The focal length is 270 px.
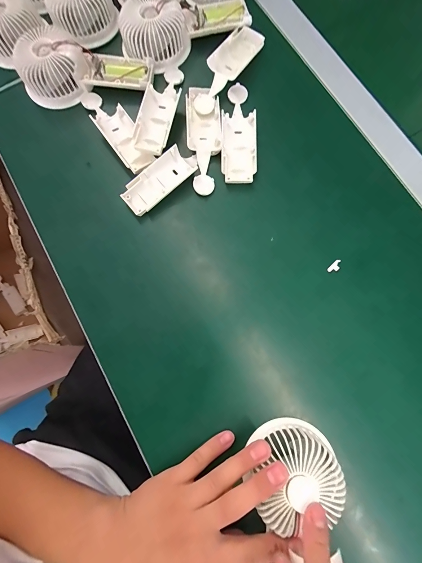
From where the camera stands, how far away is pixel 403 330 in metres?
0.395

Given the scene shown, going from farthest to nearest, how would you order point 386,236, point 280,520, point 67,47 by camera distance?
point 386,236, point 67,47, point 280,520

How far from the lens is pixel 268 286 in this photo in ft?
1.363

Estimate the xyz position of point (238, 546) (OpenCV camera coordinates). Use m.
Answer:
(0.022, 0.216, 0.223)

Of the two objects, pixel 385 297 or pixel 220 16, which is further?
pixel 385 297

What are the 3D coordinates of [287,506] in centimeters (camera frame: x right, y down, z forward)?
(6.2, 18.2, 22.1)

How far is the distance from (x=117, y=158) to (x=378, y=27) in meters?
0.507

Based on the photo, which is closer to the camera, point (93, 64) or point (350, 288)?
point (93, 64)

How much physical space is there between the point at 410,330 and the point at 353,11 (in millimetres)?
505

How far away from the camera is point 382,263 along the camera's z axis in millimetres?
399

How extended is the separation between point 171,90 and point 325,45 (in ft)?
0.787

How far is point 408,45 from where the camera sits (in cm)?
49.1

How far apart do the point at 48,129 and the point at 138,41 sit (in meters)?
0.161

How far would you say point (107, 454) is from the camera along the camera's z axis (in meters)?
0.408

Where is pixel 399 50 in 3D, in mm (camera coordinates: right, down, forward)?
(341, -418, 495)

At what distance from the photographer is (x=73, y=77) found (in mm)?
323

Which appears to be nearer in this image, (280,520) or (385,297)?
(280,520)

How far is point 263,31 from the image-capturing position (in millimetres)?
347

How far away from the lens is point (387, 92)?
55.0 centimetres

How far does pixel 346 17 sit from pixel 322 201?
0.328 meters

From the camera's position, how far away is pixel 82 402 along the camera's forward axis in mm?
429

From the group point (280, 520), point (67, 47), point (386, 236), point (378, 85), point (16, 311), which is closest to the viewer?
point (280, 520)

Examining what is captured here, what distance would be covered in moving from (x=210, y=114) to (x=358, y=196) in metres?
0.226
